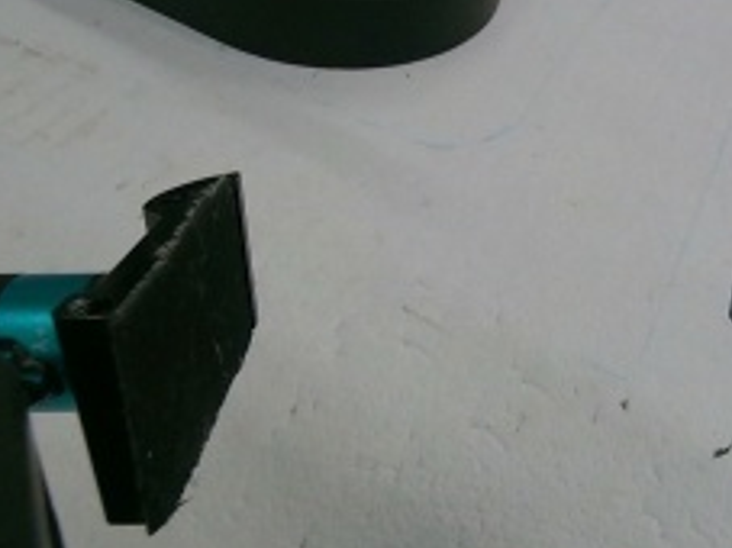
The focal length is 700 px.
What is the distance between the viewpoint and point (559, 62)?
0.280 metres

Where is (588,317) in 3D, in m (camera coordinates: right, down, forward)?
(0.065, 0.013, 0.200)

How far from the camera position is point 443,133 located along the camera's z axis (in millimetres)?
248

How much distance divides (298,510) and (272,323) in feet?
0.171

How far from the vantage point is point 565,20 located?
30.1 cm

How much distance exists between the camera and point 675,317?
0.201 metres

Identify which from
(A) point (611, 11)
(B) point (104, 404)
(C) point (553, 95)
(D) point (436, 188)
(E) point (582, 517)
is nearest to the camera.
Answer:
(B) point (104, 404)

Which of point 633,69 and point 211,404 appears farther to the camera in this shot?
point 633,69

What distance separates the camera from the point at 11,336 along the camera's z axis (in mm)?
85

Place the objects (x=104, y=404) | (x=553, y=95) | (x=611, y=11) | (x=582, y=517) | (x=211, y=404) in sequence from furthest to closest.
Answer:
(x=611, y=11) → (x=553, y=95) → (x=582, y=517) → (x=211, y=404) → (x=104, y=404)

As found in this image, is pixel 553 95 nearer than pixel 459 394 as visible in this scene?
No

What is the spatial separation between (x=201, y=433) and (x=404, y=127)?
174 mm

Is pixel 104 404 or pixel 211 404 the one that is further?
pixel 211 404

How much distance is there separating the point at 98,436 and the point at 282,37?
0.210 metres

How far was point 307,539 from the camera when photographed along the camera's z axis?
0.521 feet

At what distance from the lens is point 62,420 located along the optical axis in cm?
17.5

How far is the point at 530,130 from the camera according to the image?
0.252 meters

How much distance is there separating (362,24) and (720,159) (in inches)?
5.57

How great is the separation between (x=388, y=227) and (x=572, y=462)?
0.292 feet

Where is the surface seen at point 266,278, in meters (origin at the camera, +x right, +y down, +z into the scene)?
(-0.028, 0.001, 0.204)

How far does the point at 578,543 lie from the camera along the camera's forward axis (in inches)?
6.28

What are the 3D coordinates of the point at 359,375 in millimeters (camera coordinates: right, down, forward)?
(-1, 26, 185)

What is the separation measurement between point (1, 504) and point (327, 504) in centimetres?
11.5
